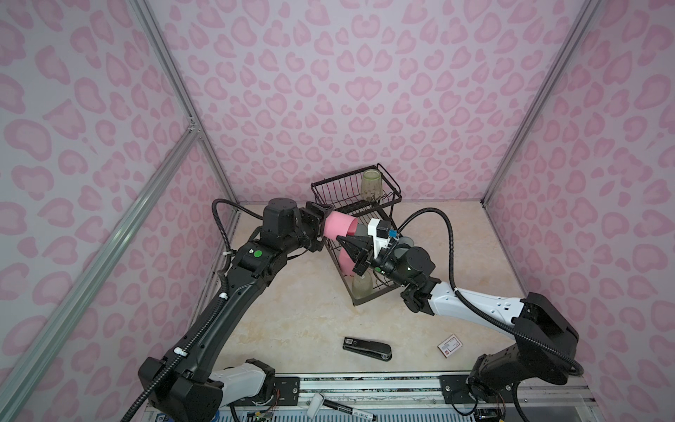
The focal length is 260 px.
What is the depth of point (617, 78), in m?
0.658
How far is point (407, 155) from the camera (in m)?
1.084
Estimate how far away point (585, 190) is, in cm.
76.7
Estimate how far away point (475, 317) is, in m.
0.522
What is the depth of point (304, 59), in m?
0.821
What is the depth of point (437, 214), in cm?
60.4
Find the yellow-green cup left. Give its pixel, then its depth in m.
(371, 179), 0.912 m
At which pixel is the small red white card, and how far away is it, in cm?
(451, 344), 82.2 cm
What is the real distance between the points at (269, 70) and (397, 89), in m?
0.423
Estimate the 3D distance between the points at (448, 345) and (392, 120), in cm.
79.1
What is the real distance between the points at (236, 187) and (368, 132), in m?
0.640
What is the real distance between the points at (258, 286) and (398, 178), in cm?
85.5
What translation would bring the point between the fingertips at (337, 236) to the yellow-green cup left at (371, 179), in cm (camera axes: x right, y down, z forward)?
10.9, -18.6, 25.2
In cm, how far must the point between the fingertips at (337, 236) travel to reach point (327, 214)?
6.4
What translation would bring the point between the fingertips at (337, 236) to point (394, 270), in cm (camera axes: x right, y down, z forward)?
13.7, 8.0, -3.4
